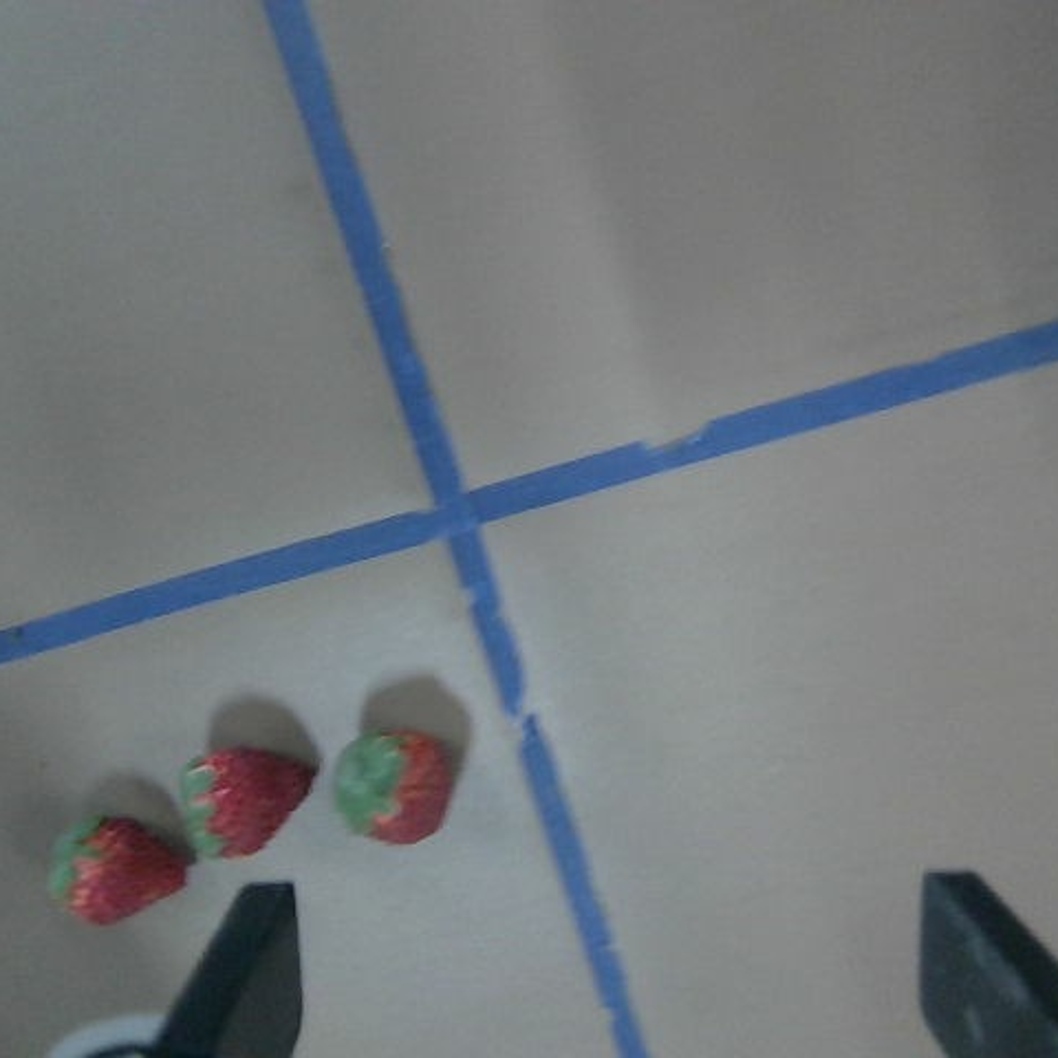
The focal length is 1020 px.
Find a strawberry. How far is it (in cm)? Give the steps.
Position in the image: (113, 869)
Edge pixels: (62, 835), (152, 903)
Size in pixels = sqrt((152 - 62)^2 + (903 - 835)^2) = 113 px
Actual size: about 3.4 cm
Depth = focal length * actual size / size in pixels = 1020 * 3.4 / 113 = 30.7 cm
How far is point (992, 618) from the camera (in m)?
0.272
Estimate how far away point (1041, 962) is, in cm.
11.8
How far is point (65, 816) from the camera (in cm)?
32.3
